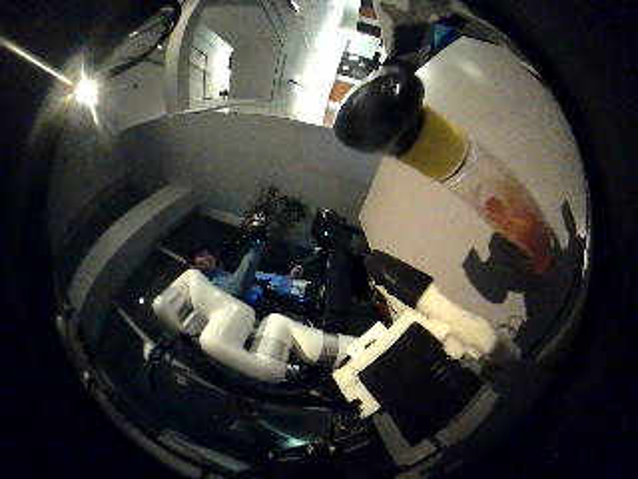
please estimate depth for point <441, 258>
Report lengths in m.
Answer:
0.225m
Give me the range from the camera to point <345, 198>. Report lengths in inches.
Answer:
77.2in
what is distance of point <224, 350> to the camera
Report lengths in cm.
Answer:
22.1cm
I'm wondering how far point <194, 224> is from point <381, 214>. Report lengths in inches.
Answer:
126.5in
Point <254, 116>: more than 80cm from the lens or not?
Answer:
yes
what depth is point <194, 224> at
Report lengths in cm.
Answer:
241.4cm
